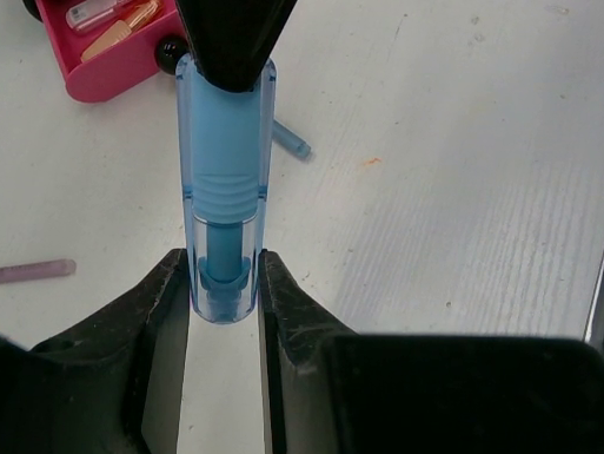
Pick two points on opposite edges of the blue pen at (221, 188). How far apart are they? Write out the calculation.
Actual size ≈ 2.5 cm
Endpoints: (183, 188), (266, 188)
Apparent size = 266 - 183 = 83 px
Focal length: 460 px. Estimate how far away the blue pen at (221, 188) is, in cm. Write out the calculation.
Depth = focal length · actual size / apparent size = 460 · 2.5 / 83 = 13.9 cm
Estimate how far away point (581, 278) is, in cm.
26.0
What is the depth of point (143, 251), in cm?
33.9
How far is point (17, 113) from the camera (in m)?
0.418
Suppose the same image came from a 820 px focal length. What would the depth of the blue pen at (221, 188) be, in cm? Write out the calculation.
Depth = focal length · actual size / apparent size = 820 · 2.5 / 83 = 24.7 cm
